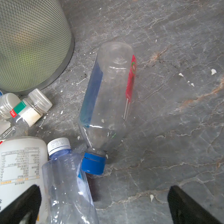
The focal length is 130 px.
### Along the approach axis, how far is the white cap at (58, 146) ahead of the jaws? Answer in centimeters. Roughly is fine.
9

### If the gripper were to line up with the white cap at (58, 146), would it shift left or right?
left

